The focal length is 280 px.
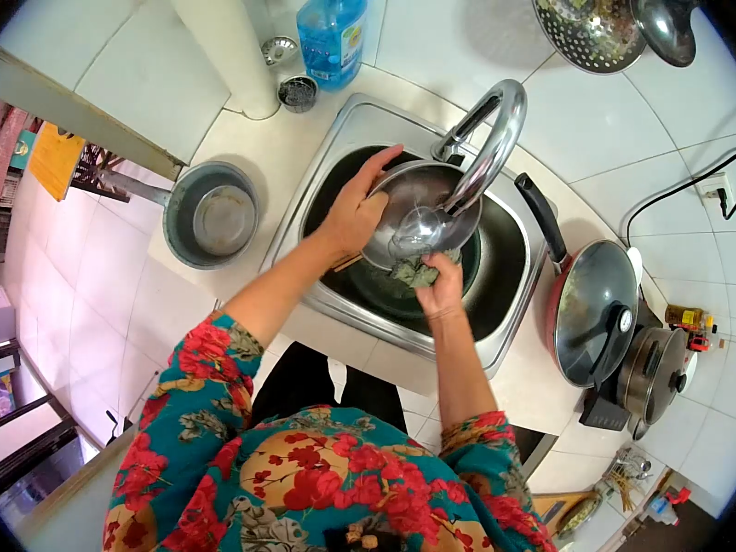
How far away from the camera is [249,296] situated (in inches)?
10.35

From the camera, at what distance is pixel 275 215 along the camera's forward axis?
458 millimetres

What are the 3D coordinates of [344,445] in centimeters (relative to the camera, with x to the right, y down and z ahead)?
(-2.1, 16.0, 23.1)

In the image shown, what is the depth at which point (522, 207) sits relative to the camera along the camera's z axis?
1.639 feet

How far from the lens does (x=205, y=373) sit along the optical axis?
229mm

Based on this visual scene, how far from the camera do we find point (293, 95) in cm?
39.9

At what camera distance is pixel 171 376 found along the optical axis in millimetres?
207

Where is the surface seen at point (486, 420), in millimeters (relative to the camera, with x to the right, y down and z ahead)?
(152, 183, 303)

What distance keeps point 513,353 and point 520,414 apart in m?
0.17

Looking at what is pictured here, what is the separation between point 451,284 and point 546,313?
0.26 meters

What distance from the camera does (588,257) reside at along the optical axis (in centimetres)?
48.1

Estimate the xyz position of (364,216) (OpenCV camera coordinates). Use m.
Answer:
(-0.004, -0.060, 0.282)

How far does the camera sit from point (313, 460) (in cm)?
20.0

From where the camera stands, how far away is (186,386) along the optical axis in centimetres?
20.2
